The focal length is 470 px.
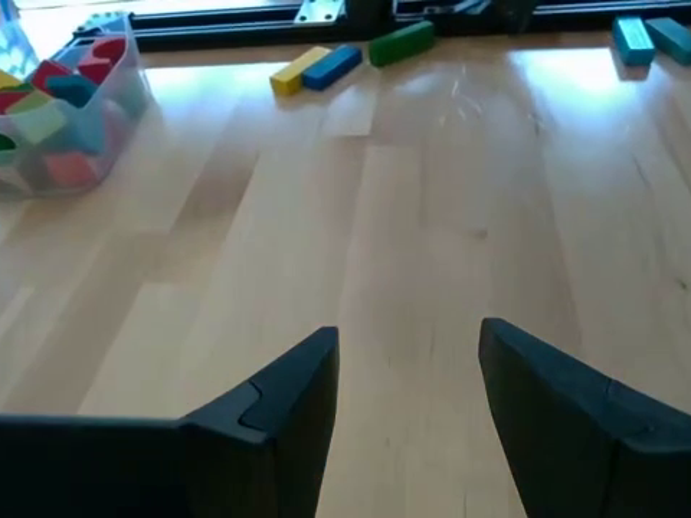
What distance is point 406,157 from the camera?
0.385 m

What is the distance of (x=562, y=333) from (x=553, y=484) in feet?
0.693

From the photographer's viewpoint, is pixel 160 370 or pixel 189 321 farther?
pixel 189 321

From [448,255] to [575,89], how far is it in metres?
0.237

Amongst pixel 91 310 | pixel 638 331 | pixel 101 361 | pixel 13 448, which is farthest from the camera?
pixel 91 310

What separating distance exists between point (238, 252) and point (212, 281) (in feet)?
0.094

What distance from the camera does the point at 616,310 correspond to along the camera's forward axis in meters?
0.269

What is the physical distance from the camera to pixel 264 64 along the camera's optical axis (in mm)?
525

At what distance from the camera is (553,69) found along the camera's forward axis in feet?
1.474

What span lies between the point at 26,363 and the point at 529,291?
0.317 m

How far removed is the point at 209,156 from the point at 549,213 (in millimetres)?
287

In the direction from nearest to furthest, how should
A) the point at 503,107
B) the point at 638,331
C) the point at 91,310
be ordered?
the point at 638,331
the point at 91,310
the point at 503,107

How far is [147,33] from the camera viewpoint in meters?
0.578

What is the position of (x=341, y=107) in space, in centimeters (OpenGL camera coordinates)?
(-0.3, 14.5, -44.7)

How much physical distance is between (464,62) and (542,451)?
473mm

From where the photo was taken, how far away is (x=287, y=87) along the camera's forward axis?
1.535 feet

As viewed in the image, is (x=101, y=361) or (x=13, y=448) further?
(x=101, y=361)

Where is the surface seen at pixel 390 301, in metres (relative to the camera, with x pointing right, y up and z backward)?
(0.028, -0.027, -0.291)

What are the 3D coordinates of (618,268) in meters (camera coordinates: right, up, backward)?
(0.171, -0.006, -0.288)

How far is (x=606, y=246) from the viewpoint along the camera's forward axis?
0.300m

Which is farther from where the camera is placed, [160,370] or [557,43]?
[557,43]

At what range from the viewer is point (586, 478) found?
6.3 cm

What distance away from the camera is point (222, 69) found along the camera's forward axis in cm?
52.8
